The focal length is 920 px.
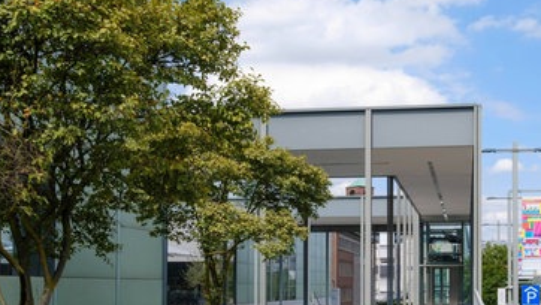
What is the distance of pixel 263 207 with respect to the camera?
1102 inches

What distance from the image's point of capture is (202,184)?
14973 mm

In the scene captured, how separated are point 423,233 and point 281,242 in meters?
51.1

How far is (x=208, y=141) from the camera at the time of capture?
14.7 metres

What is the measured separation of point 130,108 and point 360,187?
6069cm

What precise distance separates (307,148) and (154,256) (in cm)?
692

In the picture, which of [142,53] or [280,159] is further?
[280,159]

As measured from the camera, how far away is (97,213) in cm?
1536

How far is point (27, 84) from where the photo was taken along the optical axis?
1190 centimetres

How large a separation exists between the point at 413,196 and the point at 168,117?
40268mm

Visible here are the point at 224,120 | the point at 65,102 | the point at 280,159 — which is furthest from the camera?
the point at 280,159

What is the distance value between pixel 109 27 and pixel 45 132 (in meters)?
1.53

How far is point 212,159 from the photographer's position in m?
24.4

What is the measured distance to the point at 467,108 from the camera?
32107mm

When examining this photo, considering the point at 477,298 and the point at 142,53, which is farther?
the point at 477,298

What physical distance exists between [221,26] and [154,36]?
169 cm

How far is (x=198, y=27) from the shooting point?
14.1 metres

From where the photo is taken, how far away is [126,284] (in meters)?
31.7

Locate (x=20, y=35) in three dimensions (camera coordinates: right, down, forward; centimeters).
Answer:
(-321, -151, 1214)

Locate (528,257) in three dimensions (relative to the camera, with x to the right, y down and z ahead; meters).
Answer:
(10.54, 4.32, 36.95)

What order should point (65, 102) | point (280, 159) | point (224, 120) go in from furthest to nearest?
1. point (280, 159)
2. point (224, 120)
3. point (65, 102)

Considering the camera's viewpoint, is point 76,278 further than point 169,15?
Yes

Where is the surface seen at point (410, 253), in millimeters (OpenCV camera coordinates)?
(10972, 7933, 71645)
